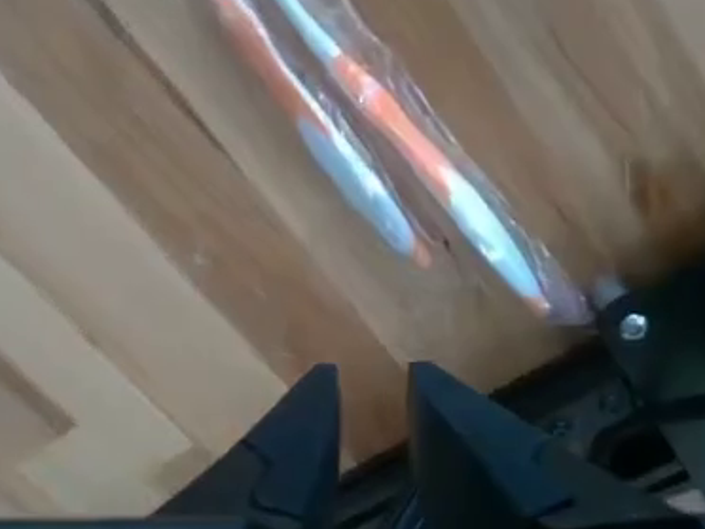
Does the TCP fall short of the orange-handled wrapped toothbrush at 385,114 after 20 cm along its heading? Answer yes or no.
no

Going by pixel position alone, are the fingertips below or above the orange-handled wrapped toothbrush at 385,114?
below

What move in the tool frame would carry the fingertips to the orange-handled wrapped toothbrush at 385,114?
1.0 cm right, then 3.5 cm up, then 11.1 cm forward

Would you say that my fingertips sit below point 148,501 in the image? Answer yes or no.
no

